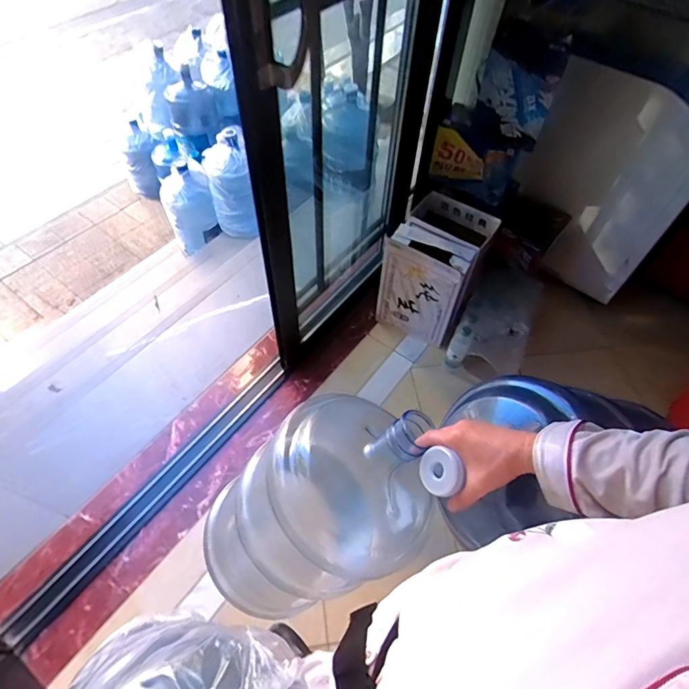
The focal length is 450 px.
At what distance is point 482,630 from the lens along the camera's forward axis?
10.44 inches

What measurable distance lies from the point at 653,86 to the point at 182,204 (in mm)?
1822

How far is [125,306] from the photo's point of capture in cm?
208.4

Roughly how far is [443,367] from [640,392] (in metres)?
0.73

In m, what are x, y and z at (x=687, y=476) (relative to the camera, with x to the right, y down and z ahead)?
(0.300, 0.115, 0.393)

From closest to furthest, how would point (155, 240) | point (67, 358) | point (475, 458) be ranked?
1. point (475, 458)
2. point (67, 358)
3. point (155, 240)

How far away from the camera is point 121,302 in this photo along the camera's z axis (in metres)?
2.14

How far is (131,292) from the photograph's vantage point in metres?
2.19

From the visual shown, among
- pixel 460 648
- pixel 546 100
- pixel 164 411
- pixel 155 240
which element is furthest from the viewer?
pixel 155 240

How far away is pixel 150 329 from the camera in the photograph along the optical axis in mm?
1794

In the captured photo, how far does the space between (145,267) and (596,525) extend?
2550mm

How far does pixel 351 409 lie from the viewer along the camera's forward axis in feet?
2.40

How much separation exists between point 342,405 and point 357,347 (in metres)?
0.96

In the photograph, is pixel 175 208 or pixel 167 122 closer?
pixel 175 208

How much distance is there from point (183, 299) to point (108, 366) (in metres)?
0.41

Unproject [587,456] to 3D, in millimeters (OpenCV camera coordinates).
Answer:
(244, 113, 451)

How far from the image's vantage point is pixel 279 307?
4.431ft

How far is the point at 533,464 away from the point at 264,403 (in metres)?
1.15

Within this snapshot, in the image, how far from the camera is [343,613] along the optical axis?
1194 mm

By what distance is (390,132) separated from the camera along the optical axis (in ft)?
4.84

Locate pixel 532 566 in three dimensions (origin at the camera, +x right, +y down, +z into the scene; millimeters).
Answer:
(118, 140, 283)

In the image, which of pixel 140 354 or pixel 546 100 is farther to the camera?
pixel 140 354

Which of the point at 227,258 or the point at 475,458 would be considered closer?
the point at 475,458
